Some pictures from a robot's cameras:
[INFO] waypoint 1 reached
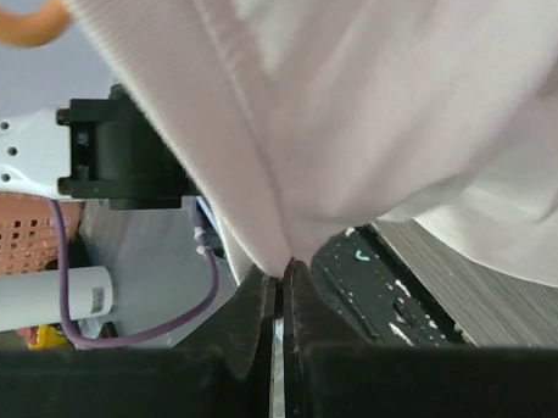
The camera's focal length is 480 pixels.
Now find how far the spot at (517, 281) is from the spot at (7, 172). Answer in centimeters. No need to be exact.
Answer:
~32 centimetres
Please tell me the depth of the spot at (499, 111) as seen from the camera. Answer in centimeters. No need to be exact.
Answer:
Approximately 16 centimetres.
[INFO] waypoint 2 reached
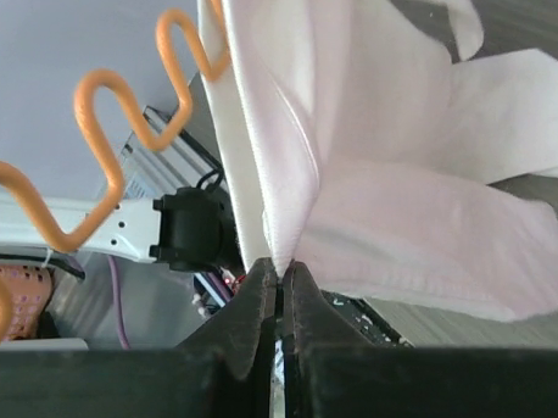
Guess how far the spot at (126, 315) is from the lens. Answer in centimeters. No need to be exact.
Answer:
73 centimetres or so.
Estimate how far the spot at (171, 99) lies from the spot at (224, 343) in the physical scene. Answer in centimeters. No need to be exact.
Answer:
approx 73 centimetres
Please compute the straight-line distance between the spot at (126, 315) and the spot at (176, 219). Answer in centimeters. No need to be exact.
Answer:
That's roughly 31 centimetres.
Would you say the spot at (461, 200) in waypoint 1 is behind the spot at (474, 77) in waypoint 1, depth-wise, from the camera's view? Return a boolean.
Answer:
true
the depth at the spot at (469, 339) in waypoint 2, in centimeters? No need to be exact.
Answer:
Its depth is about 44 centimetres.
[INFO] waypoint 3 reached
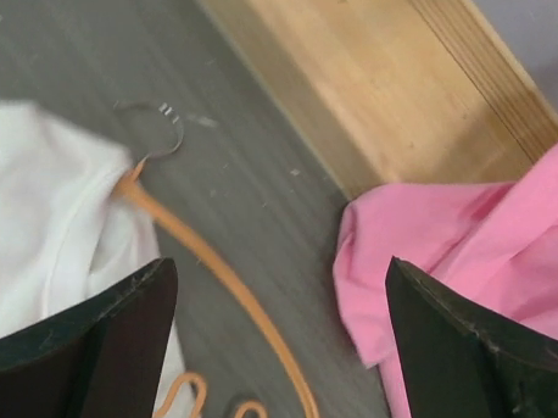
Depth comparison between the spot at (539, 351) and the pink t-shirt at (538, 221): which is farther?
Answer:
The pink t-shirt at (538, 221) lies farther out.
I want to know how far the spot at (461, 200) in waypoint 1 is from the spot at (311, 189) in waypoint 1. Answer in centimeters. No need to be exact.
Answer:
~16 centimetres
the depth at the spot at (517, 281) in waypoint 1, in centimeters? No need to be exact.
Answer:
About 25 centimetres.
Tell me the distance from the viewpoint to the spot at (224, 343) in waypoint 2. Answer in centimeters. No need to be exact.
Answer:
About 8 centimetres.
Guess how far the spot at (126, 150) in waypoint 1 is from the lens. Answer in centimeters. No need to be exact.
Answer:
Looks like 32 centimetres.
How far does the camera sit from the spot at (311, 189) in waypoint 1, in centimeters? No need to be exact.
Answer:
The spot at (311, 189) in waypoint 1 sits about 14 centimetres away.
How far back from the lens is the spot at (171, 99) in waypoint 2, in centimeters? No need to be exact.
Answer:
Estimated at 77 centimetres.
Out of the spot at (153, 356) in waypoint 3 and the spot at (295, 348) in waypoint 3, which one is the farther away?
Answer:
The spot at (295, 348) in waypoint 3 is the more distant one.
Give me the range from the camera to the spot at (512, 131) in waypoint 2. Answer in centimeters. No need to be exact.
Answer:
The spot at (512, 131) in waypoint 2 sits about 43 centimetres away.
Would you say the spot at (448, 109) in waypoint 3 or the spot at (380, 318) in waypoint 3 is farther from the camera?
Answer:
The spot at (448, 109) in waypoint 3, it's more distant.
